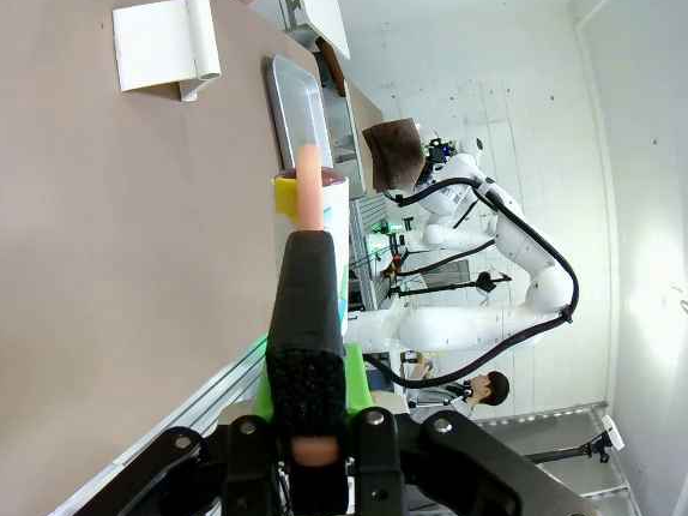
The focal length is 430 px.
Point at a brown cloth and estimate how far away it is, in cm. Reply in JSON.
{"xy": [393, 141], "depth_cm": 84.9}
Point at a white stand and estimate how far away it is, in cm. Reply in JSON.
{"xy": [164, 39], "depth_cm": 41.8}
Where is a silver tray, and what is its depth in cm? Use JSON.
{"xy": [295, 91], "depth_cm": 96.1}
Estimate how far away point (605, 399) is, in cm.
351.0
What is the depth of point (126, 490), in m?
0.083
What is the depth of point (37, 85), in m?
0.304
